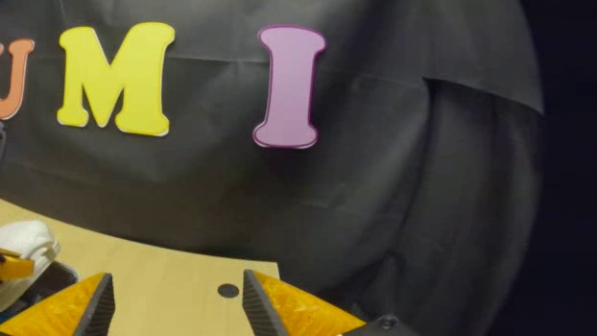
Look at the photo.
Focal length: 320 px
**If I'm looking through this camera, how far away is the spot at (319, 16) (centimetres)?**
~68.1 cm

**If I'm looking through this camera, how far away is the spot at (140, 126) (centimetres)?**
~67.0 cm

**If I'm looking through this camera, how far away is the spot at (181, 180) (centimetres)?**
~72.6 cm

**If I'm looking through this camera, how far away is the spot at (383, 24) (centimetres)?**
~74.7 cm

